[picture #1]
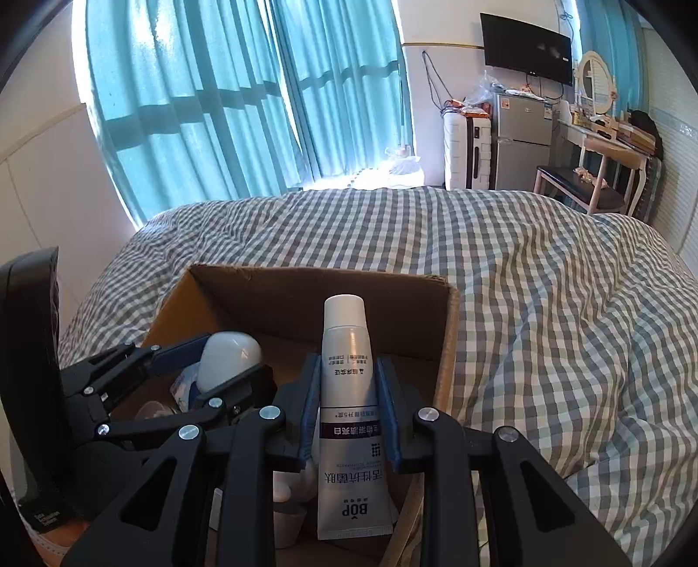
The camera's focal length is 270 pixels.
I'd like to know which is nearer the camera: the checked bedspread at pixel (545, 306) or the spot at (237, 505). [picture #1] spot at (237, 505)
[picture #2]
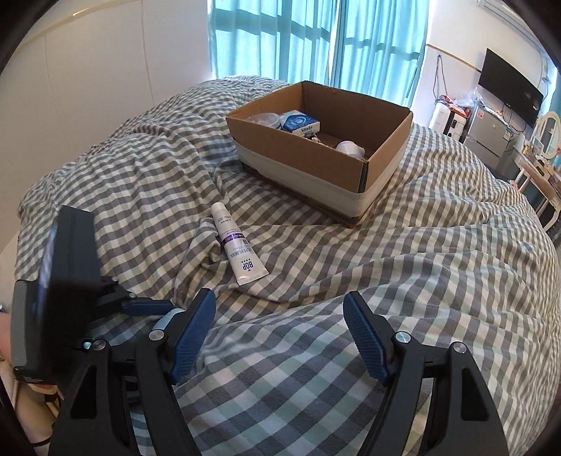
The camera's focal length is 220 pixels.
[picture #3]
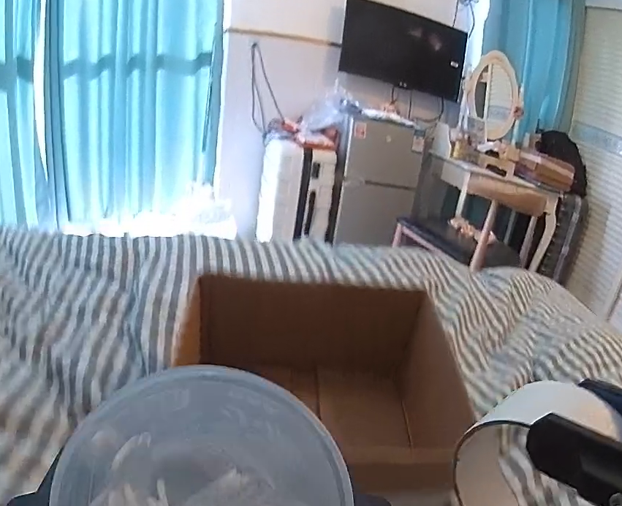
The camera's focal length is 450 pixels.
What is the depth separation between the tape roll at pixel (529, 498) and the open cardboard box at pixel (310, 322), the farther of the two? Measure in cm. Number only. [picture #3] 10.9
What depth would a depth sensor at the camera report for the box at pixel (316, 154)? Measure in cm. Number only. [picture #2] 21.8
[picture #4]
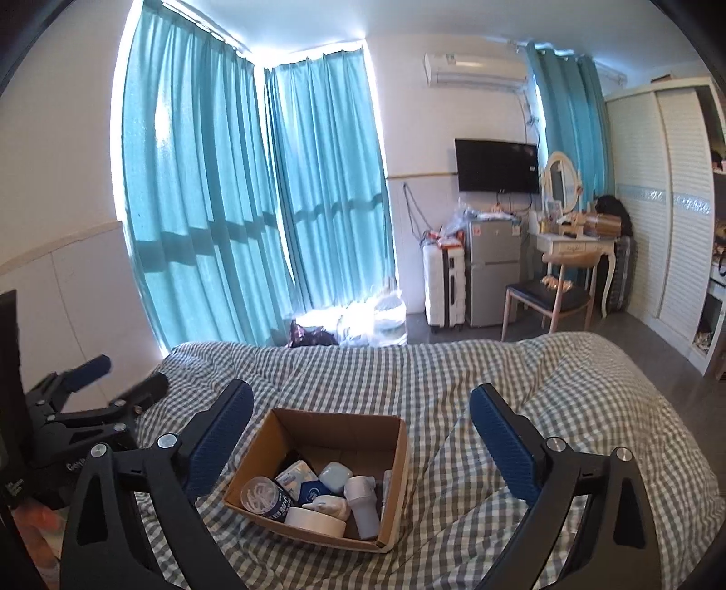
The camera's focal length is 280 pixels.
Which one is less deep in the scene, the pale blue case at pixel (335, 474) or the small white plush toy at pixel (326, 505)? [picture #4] small white plush toy
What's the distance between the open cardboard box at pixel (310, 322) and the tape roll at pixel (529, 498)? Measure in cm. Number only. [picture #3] 26.4
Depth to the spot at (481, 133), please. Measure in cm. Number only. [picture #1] 125.9
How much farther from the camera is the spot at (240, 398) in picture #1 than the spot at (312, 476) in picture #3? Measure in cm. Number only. 4.5
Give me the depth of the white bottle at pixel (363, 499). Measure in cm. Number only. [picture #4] 32.4
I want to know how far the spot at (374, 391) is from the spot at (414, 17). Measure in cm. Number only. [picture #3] 230.6
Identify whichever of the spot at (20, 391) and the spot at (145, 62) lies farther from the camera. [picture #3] spot at (145, 62)
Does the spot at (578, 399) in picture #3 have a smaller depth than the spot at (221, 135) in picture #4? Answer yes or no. yes
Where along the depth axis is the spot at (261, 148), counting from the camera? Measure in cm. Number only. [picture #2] 27.0
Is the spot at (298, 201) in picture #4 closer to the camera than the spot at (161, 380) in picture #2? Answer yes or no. no
